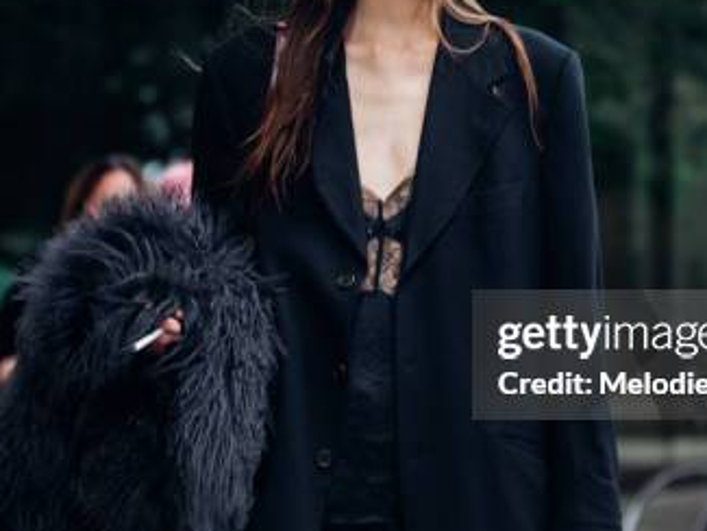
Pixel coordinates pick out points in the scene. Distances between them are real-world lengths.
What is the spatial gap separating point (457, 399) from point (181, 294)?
400mm

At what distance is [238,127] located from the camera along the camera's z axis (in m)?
2.84

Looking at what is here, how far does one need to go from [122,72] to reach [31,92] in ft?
2.39

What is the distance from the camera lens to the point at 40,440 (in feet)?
8.71

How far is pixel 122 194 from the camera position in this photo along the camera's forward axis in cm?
293

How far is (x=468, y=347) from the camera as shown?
105 inches

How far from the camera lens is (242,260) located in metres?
2.73

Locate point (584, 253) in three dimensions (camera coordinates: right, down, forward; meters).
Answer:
(0.32, -0.02, 2.71)

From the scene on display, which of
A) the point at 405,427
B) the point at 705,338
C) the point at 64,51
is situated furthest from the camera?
the point at 64,51

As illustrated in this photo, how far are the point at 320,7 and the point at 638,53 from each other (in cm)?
1117

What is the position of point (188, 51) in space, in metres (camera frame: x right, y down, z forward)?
(-0.91, -1.18, 10.85)

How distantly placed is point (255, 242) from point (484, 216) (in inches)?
12.9

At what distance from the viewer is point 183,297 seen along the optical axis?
267 centimetres

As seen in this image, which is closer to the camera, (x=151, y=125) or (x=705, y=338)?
(x=705, y=338)

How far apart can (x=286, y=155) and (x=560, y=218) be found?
1.29ft

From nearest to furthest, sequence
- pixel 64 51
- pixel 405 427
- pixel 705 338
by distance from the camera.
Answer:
pixel 405 427
pixel 705 338
pixel 64 51

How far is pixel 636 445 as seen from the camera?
15.6 m

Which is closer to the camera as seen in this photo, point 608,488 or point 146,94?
point 608,488

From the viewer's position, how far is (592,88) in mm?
13377

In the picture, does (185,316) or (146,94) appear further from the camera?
(146,94)

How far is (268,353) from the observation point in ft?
8.83

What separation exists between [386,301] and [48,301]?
0.47 m

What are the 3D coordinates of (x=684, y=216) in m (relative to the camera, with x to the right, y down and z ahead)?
(2.73, -0.40, 16.25)
